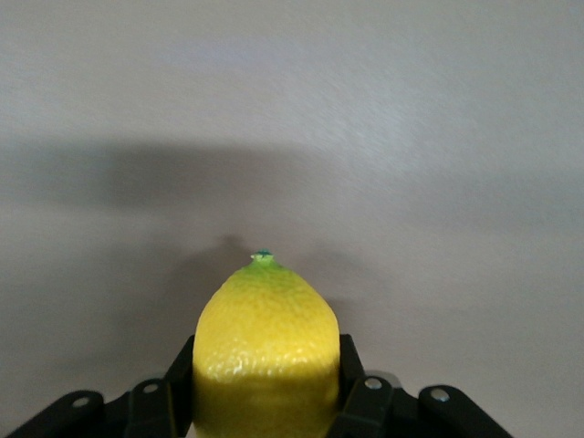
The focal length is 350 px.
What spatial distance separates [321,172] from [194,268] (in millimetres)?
80

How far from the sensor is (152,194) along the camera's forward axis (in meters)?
0.170

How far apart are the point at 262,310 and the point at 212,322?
0.061 feet

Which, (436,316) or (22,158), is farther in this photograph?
(436,316)

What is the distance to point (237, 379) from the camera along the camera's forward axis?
0.357 ft

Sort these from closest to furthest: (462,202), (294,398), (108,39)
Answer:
1. (294,398)
2. (108,39)
3. (462,202)

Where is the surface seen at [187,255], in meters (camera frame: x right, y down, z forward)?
(-0.053, 0.017, 0.177)

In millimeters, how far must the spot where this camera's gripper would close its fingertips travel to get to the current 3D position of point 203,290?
46

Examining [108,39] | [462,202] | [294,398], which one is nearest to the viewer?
[294,398]

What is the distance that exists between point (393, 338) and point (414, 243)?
0.055 meters

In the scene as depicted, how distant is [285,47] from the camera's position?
0.161 metres

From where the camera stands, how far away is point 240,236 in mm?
177

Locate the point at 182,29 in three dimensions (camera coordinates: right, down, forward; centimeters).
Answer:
(-5.0, -8.5, 15.7)

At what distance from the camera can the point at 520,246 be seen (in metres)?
0.187

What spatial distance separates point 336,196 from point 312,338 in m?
0.079

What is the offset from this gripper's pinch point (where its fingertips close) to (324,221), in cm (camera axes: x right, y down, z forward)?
(2.6, -5.9, 1.4)

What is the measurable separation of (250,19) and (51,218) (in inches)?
5.25

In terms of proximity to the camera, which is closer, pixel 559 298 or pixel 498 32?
pixel 498 32

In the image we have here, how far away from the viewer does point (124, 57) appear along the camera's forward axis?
0.158m

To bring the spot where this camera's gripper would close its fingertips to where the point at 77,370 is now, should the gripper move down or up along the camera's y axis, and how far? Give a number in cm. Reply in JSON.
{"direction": "down", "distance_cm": 2.0}

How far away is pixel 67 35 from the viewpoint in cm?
15.5

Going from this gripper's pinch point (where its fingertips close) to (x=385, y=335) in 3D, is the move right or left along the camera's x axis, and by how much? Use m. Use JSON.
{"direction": "right", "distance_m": 0.061}

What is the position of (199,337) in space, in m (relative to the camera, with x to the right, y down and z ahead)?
(-0.033, 0.041, 0.123)

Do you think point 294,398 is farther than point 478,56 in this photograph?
No

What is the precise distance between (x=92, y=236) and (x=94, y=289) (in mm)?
28

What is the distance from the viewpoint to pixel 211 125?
16.6 cm

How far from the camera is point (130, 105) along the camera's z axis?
0.531ft
